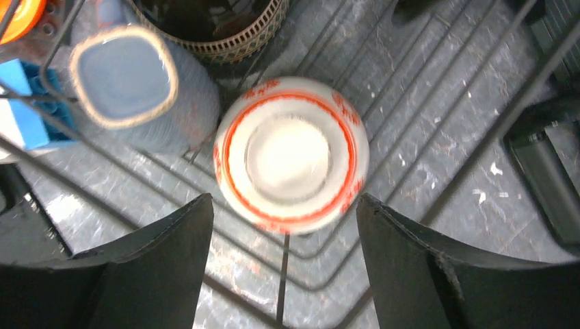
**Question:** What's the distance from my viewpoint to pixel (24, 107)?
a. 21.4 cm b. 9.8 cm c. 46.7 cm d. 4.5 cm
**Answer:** a. 21.4 cm

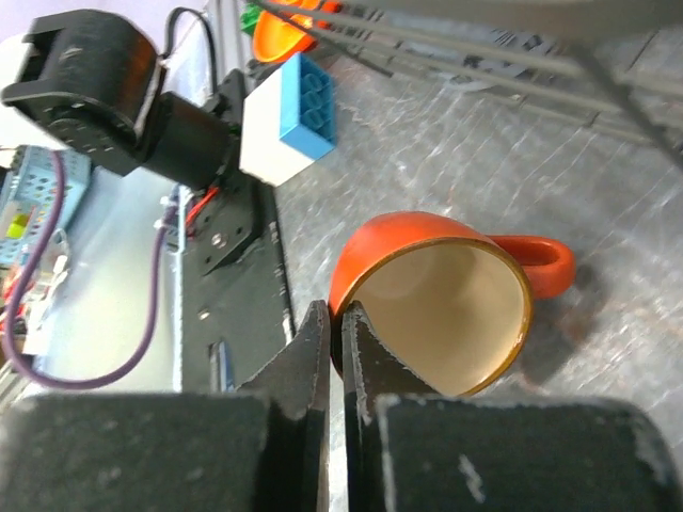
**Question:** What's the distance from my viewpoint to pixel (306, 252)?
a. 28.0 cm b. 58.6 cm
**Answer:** a. 28.0 cm

